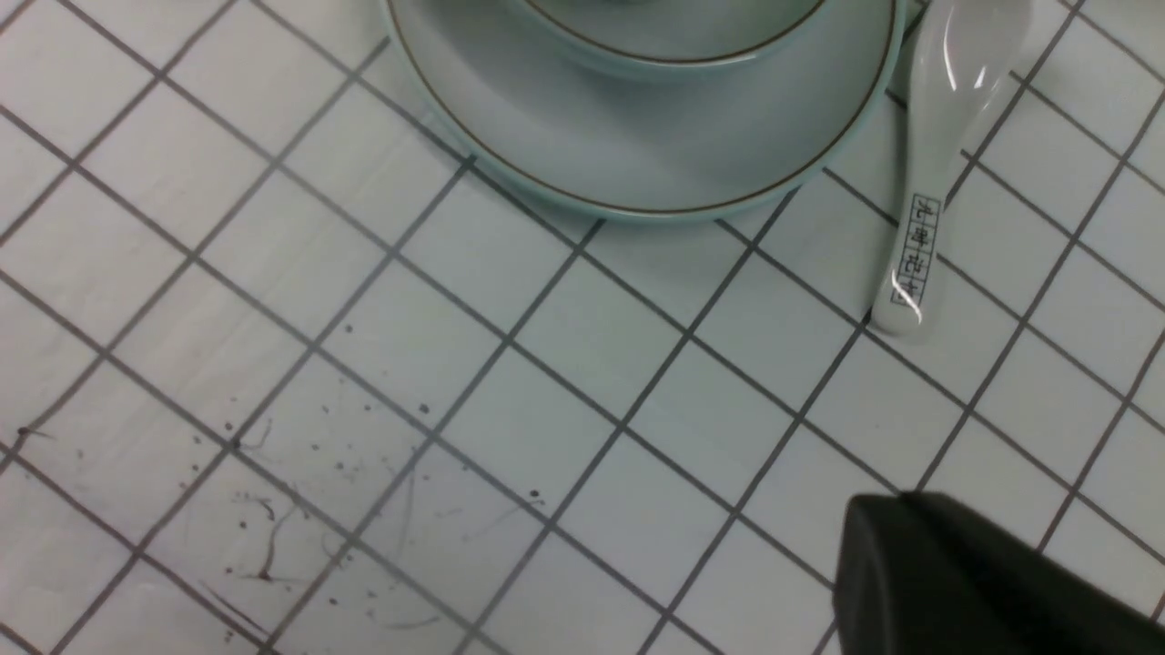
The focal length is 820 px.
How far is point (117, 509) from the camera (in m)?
0.250
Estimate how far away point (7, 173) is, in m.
0.260
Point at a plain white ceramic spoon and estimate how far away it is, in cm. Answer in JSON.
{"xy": [972, 30], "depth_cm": 29.1}
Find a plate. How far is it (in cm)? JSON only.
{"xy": [657, 153], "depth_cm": 28.1}
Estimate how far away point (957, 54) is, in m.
0.293
